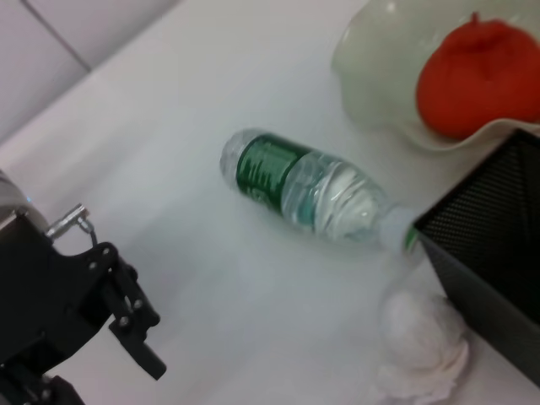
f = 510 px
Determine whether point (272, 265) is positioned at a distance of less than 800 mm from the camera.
yes
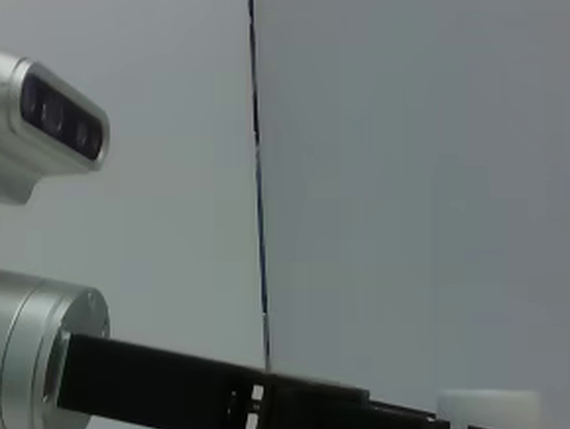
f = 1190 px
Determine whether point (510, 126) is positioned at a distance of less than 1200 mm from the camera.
yes
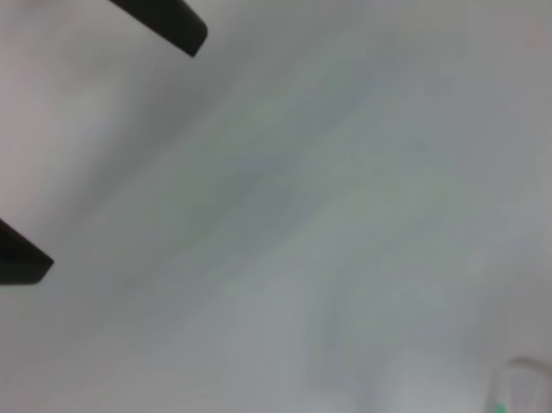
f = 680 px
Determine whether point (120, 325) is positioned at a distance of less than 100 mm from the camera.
no
